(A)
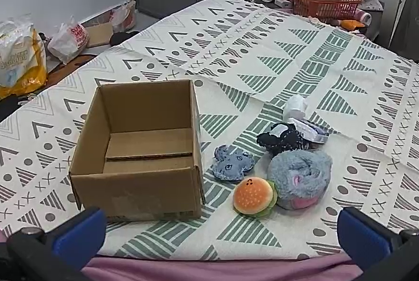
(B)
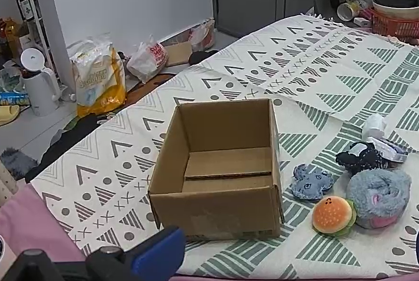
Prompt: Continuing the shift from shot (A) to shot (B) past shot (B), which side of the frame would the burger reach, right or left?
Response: right

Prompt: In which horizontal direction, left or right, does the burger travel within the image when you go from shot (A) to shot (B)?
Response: right

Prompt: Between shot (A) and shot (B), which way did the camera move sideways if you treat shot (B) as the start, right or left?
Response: right

